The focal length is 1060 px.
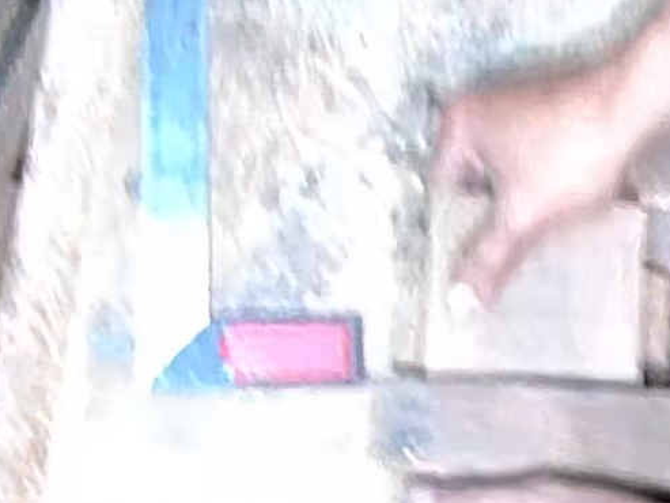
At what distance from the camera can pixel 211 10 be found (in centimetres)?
63.0

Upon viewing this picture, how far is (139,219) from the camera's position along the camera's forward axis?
62.1 centimetres

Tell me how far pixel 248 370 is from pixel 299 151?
12.9 centimetres

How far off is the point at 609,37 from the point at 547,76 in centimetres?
4.4

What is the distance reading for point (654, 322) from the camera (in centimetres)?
53.5

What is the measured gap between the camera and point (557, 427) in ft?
1.614

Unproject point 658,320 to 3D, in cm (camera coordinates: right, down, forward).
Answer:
(16.5, 3.5, 53.6)

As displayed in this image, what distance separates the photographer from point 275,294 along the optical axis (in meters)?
0.610

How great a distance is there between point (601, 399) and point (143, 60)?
1.074 ft

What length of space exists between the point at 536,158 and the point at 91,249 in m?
0.291

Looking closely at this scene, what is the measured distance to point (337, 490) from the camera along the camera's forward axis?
1.975ft

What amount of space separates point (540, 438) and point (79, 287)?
284mm

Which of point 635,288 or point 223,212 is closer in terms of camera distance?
point 635,288

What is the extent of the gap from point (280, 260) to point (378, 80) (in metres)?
0.121

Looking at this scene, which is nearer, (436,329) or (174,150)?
(436,329)

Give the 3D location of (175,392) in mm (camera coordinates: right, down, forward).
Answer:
(-88, 78, 600)

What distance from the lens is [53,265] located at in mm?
639

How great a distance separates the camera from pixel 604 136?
436mm

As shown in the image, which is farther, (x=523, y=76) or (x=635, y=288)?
(x=523, y=76)

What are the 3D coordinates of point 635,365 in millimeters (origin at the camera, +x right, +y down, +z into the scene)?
(148, 56, 518)

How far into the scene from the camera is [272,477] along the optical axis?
603 millimetres
